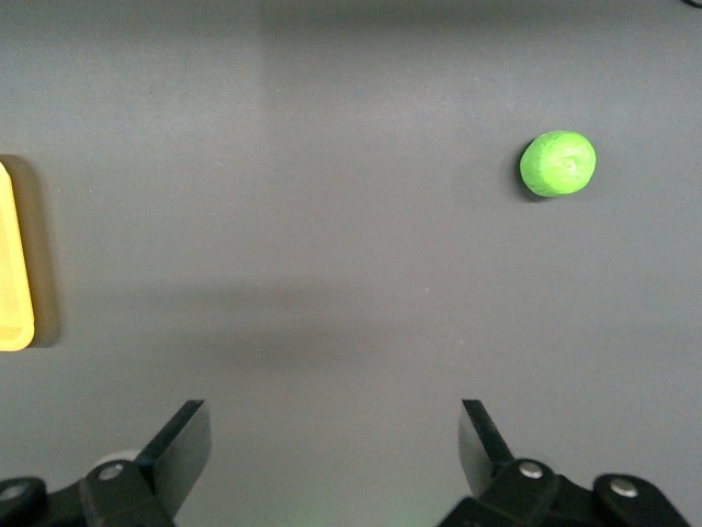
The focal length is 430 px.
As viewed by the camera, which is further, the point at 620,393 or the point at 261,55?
the point at 620,393

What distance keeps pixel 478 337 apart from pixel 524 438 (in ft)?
0.560

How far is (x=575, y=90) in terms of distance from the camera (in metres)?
0.494

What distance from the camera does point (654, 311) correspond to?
1.803ft

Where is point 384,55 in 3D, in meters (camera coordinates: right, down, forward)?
(0.036, -0.245, 0.495)

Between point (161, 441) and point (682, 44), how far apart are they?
2.082 ft

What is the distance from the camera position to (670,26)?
1.560 feet

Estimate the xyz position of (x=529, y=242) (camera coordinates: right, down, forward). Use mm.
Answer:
(222, -29, 536)

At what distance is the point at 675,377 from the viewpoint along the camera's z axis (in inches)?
22.39

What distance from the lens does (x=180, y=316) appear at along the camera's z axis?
579mm

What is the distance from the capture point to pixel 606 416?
0.586m

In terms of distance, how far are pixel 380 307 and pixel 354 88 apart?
276 mm

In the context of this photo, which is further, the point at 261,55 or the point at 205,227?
the point at 205,227

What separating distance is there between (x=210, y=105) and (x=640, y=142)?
0.521m

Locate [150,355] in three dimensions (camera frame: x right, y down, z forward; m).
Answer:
(-0.286, 0.127, 0.594)

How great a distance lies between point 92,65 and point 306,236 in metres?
0.331

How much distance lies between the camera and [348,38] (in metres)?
0.492

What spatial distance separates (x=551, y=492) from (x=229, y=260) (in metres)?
0.510

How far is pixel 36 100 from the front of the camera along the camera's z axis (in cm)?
52.2

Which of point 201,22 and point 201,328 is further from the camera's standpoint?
point 201,328

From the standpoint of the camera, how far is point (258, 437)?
617 mm
